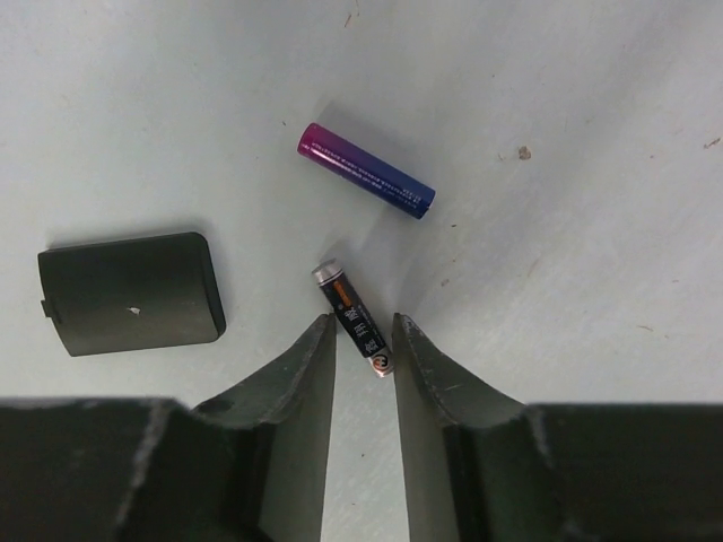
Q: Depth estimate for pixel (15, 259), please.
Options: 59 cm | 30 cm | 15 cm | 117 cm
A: 15 cm
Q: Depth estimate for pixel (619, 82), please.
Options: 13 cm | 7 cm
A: 13 cm
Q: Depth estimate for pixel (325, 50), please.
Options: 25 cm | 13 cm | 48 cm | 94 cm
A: 13 cm
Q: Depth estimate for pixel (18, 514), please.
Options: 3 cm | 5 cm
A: 3 cm
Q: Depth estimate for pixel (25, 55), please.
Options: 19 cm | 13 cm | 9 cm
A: 13 cm
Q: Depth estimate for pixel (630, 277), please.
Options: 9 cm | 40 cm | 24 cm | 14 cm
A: 14 cm
